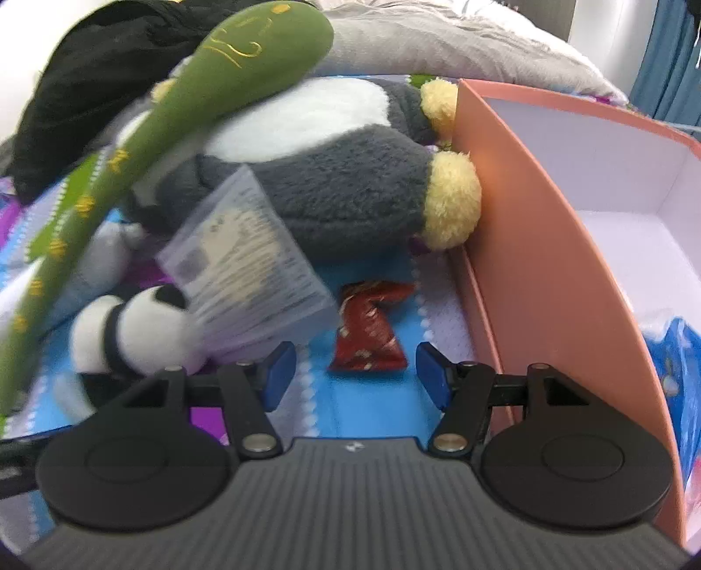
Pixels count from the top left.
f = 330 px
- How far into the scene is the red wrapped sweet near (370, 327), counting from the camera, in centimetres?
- 17.9 centimetres
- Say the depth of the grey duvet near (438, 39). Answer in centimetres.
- 37.2 centimetres
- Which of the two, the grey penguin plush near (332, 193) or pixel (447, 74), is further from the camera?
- Pixel (447, 74)
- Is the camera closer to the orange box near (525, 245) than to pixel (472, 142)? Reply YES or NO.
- YES
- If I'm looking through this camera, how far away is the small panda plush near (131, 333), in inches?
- 5.6 inches
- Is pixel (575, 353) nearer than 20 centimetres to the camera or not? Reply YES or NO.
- YES
